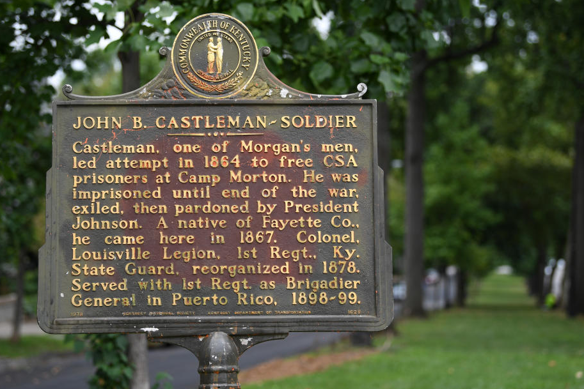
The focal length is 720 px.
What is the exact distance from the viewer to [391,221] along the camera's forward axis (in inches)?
1422

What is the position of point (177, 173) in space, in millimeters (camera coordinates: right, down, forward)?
(-833, -154, 5223)

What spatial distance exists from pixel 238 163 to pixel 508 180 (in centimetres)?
3361

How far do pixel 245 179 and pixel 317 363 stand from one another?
36.8 feet

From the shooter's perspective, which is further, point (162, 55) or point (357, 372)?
point (357, 372)

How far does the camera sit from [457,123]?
34.4m

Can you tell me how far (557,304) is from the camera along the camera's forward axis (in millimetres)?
35158

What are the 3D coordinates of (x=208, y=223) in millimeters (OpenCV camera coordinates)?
(-599, 207, 5169)

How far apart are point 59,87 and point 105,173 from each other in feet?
73.5

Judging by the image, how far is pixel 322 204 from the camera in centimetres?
521

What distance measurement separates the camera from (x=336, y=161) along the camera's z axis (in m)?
5.25

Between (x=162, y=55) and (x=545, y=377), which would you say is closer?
(x=162, y=55)

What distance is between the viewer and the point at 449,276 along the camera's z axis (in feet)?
162

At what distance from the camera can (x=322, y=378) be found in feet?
43.0

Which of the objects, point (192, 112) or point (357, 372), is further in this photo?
point (357, 372)

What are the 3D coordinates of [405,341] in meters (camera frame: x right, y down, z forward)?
(3.06, 3.98, 19.41)

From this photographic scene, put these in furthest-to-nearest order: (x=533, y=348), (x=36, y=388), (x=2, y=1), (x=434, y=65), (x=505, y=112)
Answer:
(x=505, y=112), (x=434, y=65), (x=533, y=348), (x=36, y=388), (x=2, y=1)

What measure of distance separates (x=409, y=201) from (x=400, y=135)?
762 cm

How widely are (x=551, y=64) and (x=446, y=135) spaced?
1313 cm

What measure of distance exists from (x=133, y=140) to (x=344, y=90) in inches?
111

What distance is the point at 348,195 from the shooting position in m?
5.21

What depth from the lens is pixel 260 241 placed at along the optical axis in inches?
203

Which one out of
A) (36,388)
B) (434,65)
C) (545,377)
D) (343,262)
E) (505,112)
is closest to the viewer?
(343,262)
